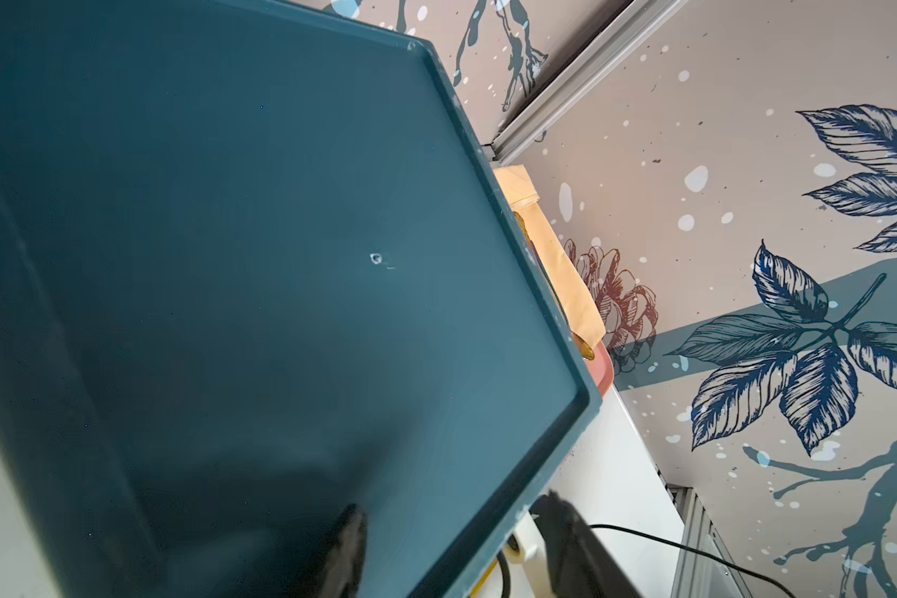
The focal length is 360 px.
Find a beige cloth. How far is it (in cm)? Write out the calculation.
Location: (513, 177)
Edge pixels: (508, 166), (597, 344)
Size in the image = sqrt((597 - 508)^2 + (344 - 166)^2) = 199 px
Physical size: about 32.0 cm
Depth = focal length * physical size / size in the image = 360 * 32.0 / 199 = 57.9 cm
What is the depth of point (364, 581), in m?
0.094
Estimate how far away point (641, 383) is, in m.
0.706
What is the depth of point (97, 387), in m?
0.073
